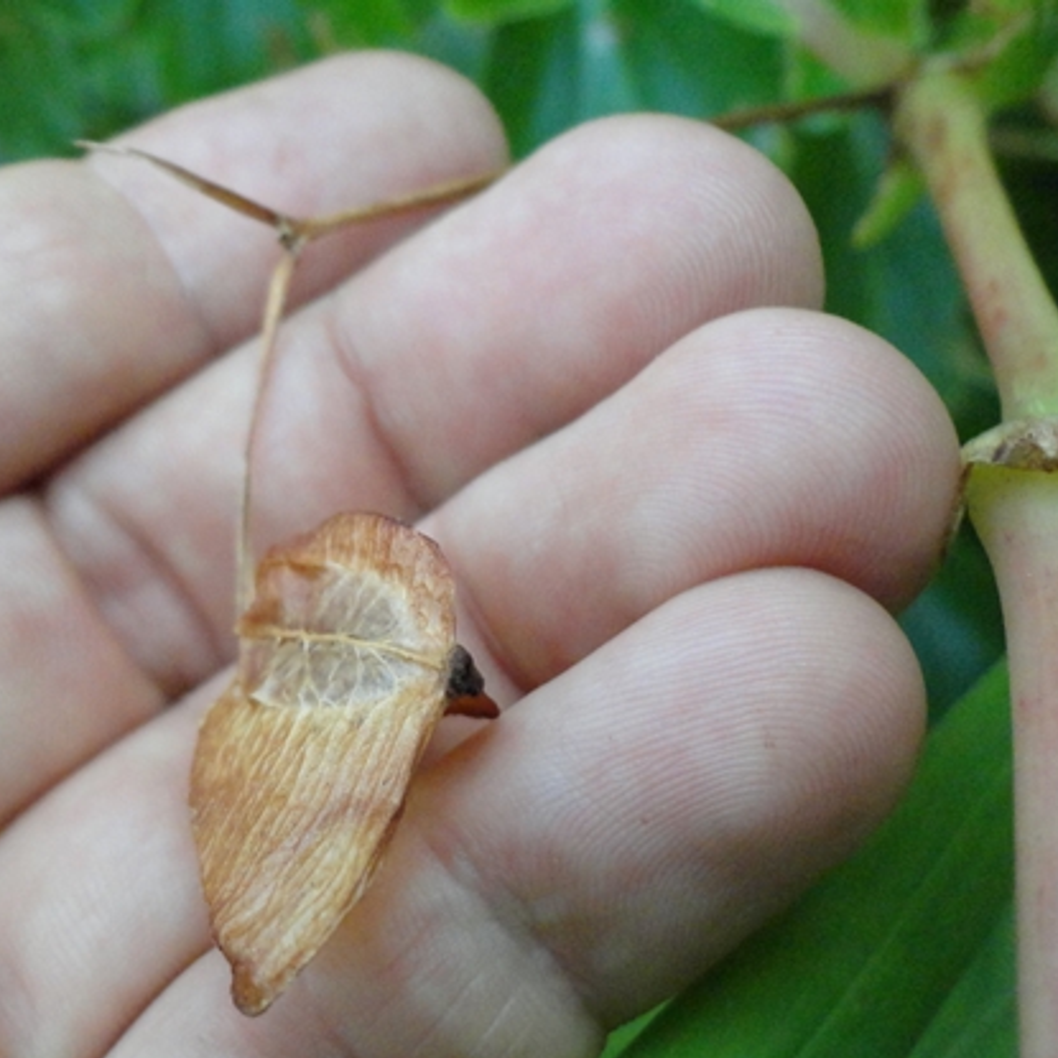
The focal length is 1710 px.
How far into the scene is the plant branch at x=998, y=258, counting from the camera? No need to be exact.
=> 5in.
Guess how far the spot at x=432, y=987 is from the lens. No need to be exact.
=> 5in.
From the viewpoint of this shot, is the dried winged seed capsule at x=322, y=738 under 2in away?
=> No.
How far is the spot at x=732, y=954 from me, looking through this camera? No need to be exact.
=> 5in.
